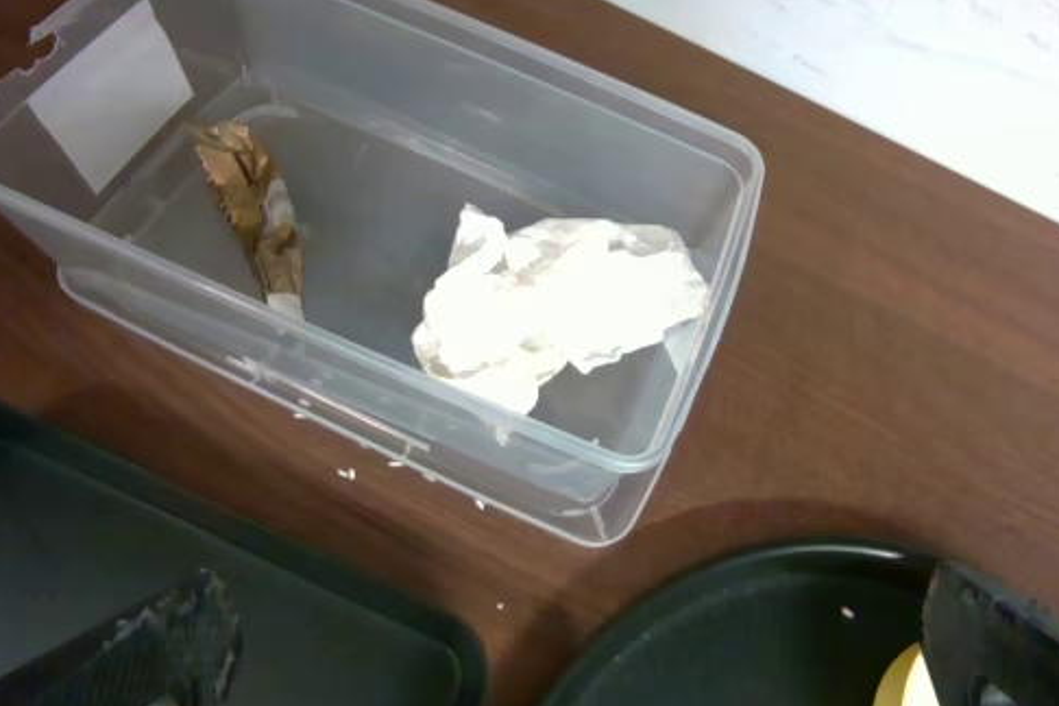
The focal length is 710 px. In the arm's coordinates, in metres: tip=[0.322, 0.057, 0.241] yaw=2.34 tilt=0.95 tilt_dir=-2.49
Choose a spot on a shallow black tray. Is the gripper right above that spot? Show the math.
Shallow black tray: pixel (40, 534)
Where the gripper would land: (487, 686)
Gap right in the picture ≈ -0.200 m
Gap up in the picture ≈ 0.057 m
Picture right, in the arm's axes = (cos(yaw), sin(yaw)) = (cos(2.34), sin(2.34)) = (-0.696, 0.718)
Picture up, in the arm's axes = (-sin(yaw), cos(yaw)) = (-0.718, -0.696)
Move = gap right × picture right + gap up × picture up = -0.200 × (-0.696, 0.718) + 0.057 × (-0.718, -0.696) = (0.098, -0.183) m
Target = tip + move = (0.322, 0.057) + (0.098, -0.183) = (0.420, -0.126) m
Length of the move = √(0.098² + (-0.183)²) = 0.208 m
Lined up (within 0.02 m)? 0.208 ≥ 0.02, so no
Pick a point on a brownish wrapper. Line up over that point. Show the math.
Brownish wrapper: pixel (242, 177)
Where the gripper would land: (487, 686)
Gap right in the picture ≈ -0.152 m
Gap up in the picture ≈ 0.250 m
Picture right, in the arm's axes = (cos(yaw), sin(yaw)) = (cos(2.34), sin(2.34)) = (-0.696, 0.718)
Picture up, in the arm's axes = (-sin(yaw), cos(yaw)) = (-0.718, -0.696)
Move = gap right × picture right + gap up × picture up = -0.152 × (-0.696, 0.718) + 0.250 × (-0.718, -0.696) = (-0.074, -0.283) m
Target = tip + move = (0.322, 0.057) + (-0.074, -0.283) = (0.248, -0.226) m
Length of the move = √((-0.074)² + (-0.283)²) = 0.293 m
Lined up before moving (within 0.02 m)? 0.293 ≥ 0.02, so no
